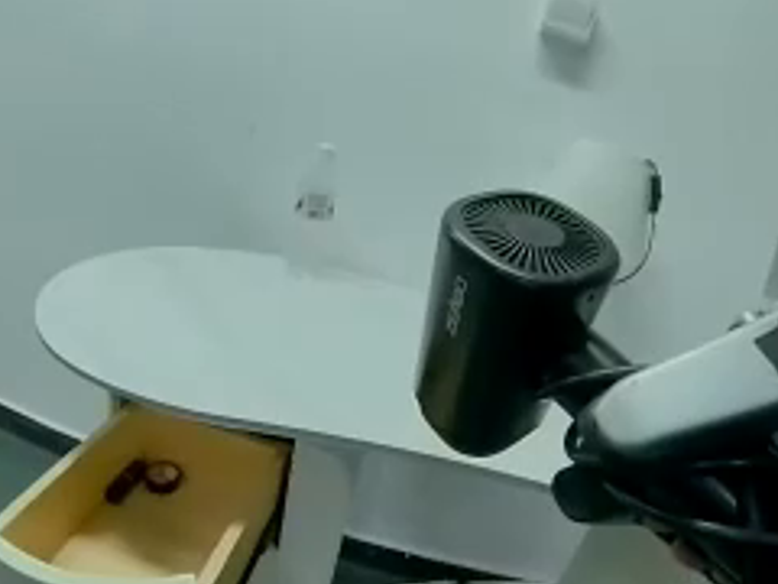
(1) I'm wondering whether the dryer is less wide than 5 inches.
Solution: yep
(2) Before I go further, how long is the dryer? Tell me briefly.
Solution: From one end to the other, the dryer is roughly 4.6 inches.
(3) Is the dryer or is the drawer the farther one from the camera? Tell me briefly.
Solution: Of the dryer and the drawer, the one sitting further away is the drawer.
